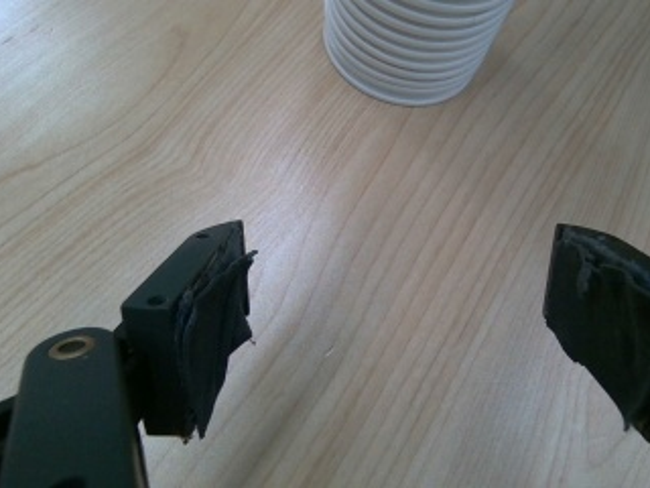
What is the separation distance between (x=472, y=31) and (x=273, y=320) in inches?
4.88

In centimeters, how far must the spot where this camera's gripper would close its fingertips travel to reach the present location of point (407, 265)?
5.3

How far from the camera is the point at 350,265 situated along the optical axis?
0.525 feet

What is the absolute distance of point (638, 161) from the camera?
189mm

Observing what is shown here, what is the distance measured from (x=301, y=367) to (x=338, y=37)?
0.426 feet

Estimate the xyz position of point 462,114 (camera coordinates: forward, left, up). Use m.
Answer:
(0.189, -0.060, 0.057)

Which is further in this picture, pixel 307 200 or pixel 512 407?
pixel 307 200

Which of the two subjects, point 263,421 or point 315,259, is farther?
point 315,259

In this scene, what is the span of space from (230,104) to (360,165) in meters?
0.058

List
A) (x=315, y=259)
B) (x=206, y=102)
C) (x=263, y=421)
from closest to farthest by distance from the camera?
(x=263, y=421) < (x=315, y=259) < (x=206, y=102)

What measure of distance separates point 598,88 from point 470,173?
0.088 metres

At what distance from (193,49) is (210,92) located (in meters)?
0.023

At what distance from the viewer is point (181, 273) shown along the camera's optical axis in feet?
0.253

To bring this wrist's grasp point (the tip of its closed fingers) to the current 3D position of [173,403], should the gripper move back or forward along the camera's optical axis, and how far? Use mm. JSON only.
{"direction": "back", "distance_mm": 39}

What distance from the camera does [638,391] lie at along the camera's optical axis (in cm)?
6.9

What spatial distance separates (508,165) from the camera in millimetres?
182

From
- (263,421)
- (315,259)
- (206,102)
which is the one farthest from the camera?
(206,102)

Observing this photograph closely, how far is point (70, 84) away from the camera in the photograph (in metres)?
0.178

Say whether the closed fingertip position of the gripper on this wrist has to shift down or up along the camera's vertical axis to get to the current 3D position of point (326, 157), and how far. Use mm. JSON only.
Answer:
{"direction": "up", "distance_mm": 36}

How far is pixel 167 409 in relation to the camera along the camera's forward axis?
7.3cm

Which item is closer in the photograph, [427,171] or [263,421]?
[263,421]

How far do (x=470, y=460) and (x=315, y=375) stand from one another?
57 mm

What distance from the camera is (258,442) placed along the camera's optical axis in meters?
0.137

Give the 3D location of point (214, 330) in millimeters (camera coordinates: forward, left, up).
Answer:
(83, 20, -16)

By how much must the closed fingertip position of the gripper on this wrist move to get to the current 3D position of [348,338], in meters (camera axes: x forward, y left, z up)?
(0.040, 0.009, -0.030)

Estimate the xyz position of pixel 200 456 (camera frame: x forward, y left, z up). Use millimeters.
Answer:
(134, 37, -64)

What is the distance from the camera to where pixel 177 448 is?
0.135 meters
